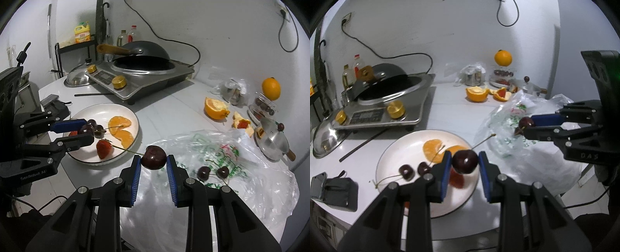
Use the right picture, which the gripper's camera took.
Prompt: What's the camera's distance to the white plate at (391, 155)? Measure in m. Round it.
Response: About 0.20 meters.

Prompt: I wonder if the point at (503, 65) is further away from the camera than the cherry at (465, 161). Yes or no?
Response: Yes.

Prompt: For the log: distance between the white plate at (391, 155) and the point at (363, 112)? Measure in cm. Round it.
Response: About 17 centimeters.

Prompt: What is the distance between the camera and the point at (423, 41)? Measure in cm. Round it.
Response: About 50 centimeters.

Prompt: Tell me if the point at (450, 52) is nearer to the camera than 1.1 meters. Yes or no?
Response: Yes.

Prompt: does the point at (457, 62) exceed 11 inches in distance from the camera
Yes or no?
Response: Yes.

